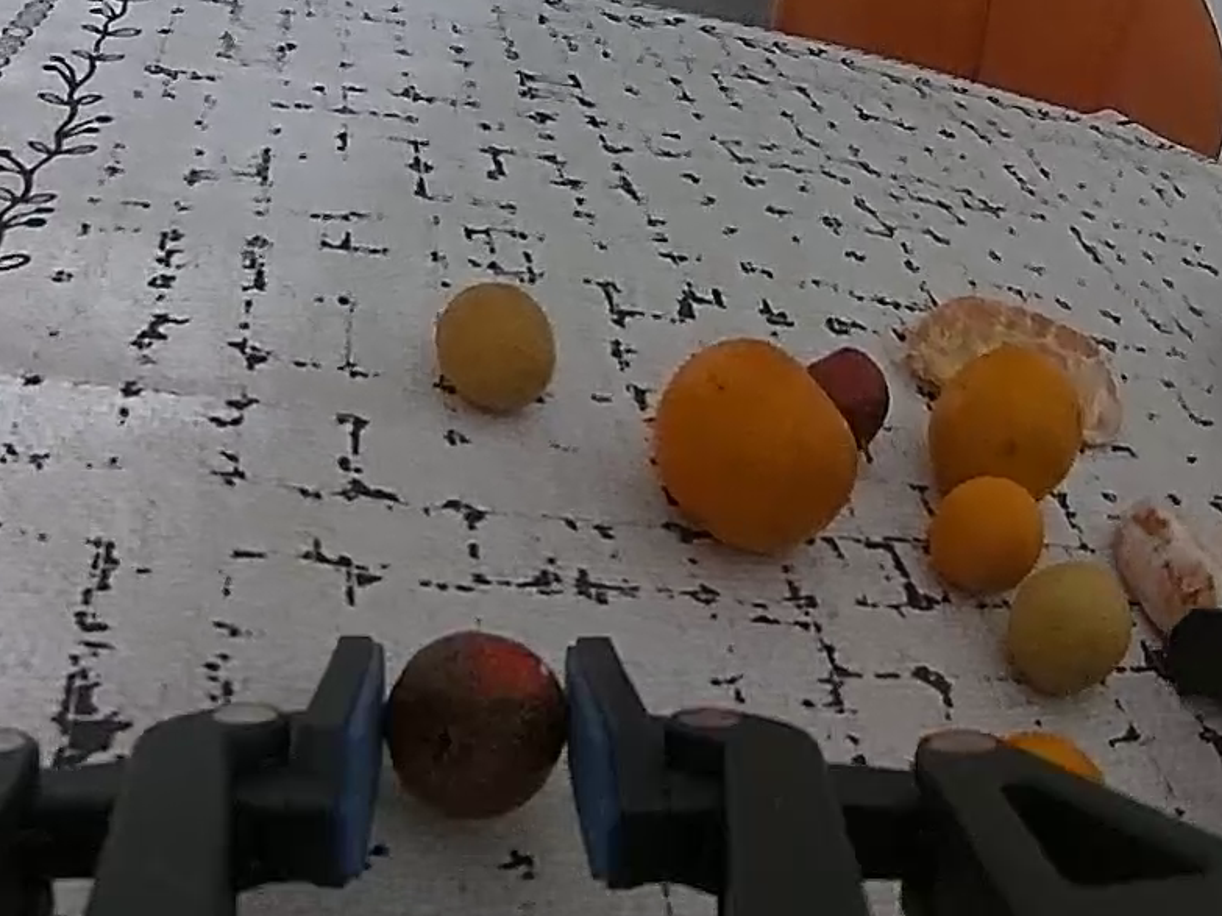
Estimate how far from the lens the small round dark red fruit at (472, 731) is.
Around 13.9 cm.
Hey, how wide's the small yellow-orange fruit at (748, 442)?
It's about 4.2 cm across.
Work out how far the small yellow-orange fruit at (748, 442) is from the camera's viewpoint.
Somewhere near 21.4 cm.
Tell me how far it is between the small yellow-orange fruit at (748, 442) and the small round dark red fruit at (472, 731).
I'd say 9.6 cm.
